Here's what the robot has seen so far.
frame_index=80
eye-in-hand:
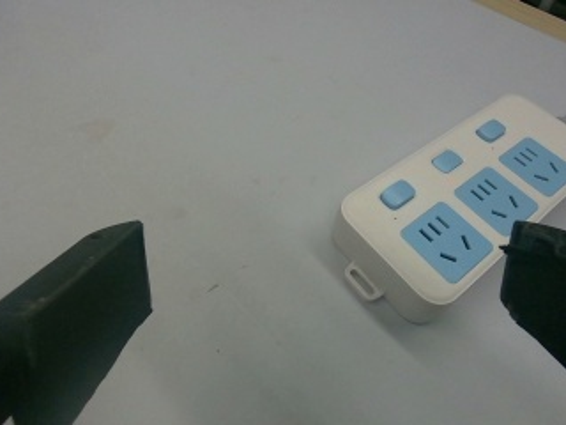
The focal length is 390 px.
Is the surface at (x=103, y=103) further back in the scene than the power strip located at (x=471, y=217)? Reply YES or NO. YES.
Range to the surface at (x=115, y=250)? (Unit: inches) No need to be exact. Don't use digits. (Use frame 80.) Three inches.
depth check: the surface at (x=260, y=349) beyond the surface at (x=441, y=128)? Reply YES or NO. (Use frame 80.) NO.
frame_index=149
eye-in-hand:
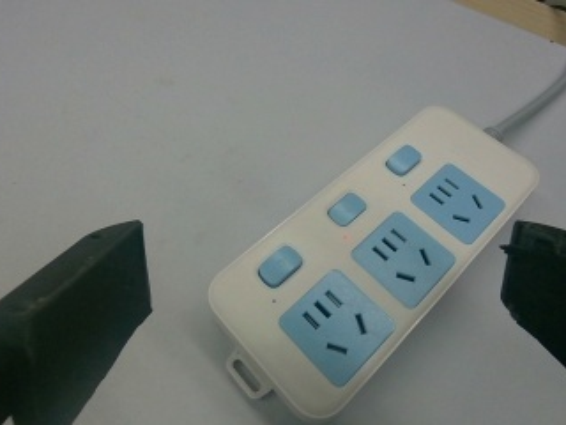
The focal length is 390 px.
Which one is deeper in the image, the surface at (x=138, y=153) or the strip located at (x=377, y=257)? The surface at (x=138, y=153).
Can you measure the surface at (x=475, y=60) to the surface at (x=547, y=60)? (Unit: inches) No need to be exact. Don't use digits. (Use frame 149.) Two inches.
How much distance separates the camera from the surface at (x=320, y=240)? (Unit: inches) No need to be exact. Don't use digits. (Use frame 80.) Eight inches.
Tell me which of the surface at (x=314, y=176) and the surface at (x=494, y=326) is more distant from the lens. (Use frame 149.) The surface at (x=314, y=176).
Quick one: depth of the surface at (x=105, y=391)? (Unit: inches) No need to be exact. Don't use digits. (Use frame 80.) Seven inches.
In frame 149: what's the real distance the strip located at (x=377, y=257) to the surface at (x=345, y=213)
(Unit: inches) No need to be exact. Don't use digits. One inch.
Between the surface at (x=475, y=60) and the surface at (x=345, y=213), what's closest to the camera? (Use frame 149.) The surface at (x=345, y=213).
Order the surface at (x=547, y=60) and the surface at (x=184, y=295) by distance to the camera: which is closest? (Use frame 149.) The surface at (x=184, y=295).
